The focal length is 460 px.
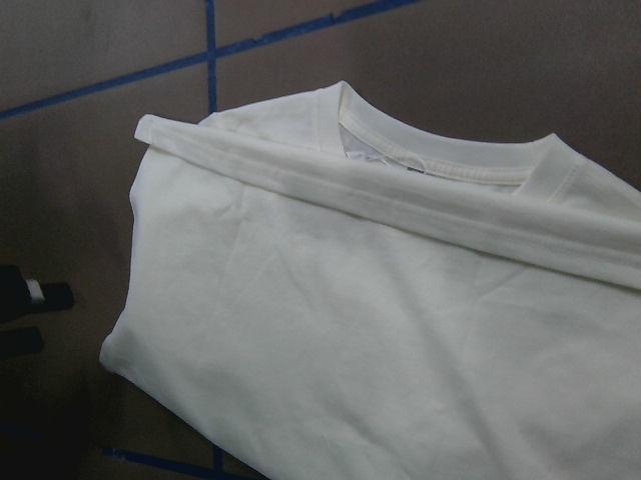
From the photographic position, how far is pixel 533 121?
31.9 centimetres

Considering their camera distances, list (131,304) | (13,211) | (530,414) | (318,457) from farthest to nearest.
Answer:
1. (13,211)
2. (131,304)
3. (318,457)
4. (530,414)

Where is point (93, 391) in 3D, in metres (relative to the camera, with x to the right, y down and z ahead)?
(-0.249, 0.167, 0.504)

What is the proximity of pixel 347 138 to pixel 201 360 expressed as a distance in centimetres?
23.7

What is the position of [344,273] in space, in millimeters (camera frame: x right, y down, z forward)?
(18, 28, 375)

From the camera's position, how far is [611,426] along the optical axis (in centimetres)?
28.9

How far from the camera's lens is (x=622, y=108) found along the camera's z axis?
0.30m

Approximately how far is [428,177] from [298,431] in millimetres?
231

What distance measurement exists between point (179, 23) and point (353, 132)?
230mm

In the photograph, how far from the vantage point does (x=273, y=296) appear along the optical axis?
15.77 inches

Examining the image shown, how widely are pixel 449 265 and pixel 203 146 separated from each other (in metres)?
0.24

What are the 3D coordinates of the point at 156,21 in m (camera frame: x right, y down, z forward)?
(-0.170, -0.224, 0.476)

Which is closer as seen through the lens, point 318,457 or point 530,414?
point 530,414

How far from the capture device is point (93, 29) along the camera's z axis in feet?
1.71

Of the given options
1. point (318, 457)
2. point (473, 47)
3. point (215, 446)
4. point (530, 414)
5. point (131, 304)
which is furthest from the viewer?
point (131, 304)

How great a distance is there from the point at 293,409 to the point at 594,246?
25.9 cm

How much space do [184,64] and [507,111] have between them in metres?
0.31

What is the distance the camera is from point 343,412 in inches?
14.51

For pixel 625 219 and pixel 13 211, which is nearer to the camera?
pixel 625 219

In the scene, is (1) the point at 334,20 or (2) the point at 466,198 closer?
(2) the point at 466,198

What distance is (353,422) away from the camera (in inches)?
14.31

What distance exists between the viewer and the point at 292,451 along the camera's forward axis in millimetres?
381

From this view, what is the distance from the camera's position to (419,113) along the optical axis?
35.4 cm
